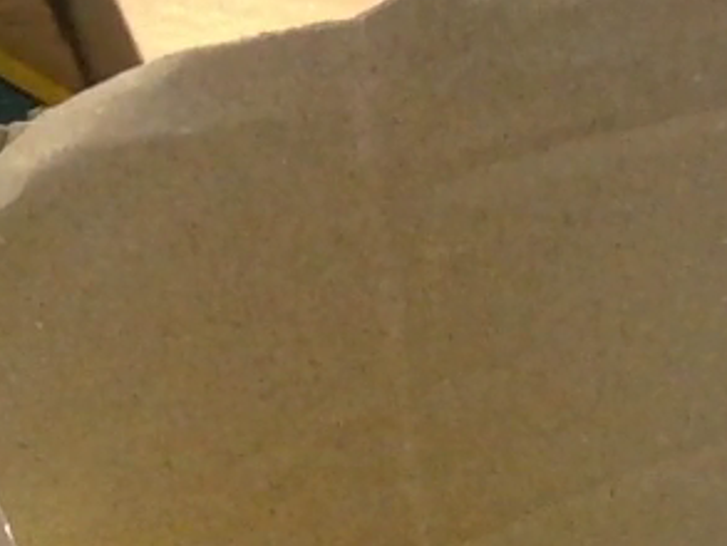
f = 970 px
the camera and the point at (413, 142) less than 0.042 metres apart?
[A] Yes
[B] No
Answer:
B
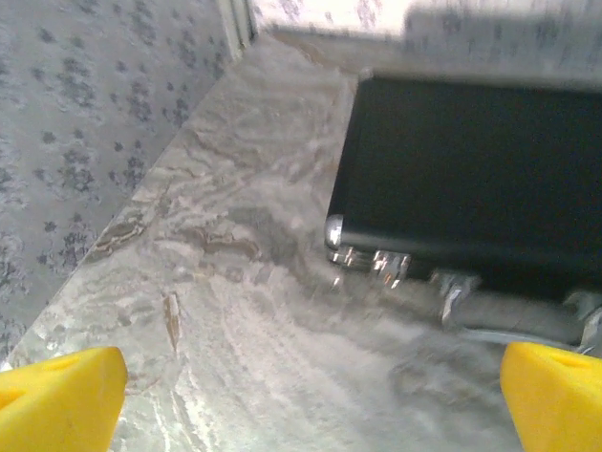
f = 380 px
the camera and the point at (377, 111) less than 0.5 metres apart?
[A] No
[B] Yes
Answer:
B
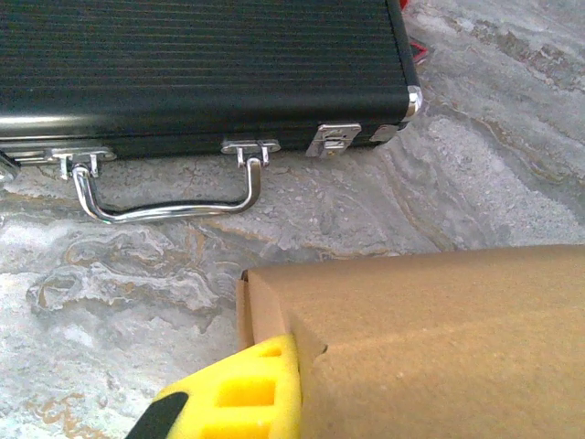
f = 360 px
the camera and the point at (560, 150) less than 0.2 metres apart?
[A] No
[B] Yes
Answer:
A
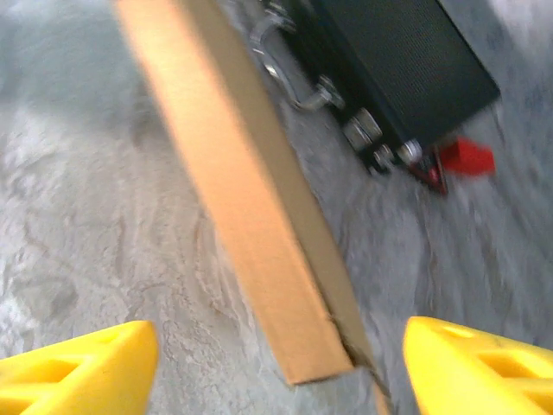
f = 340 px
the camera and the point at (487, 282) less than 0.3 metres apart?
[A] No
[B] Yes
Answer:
A
